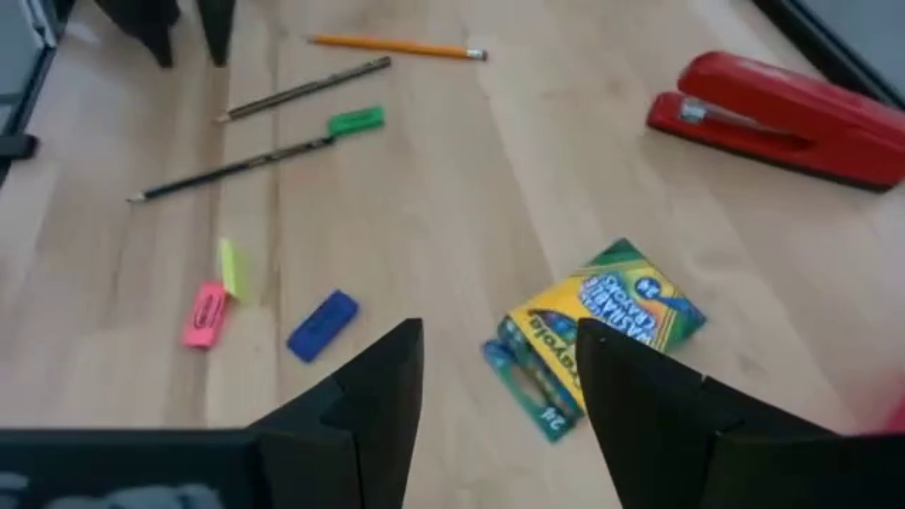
**Question:** gripper to the crayon box at <580, 300>: go left or go right?
**Answer:** Right, no doubt.

**Question:** Looking at this photo, what's the depth of the crayon box at <580, 300>?
**Answer:** Estimated at 28.2 centimetres.

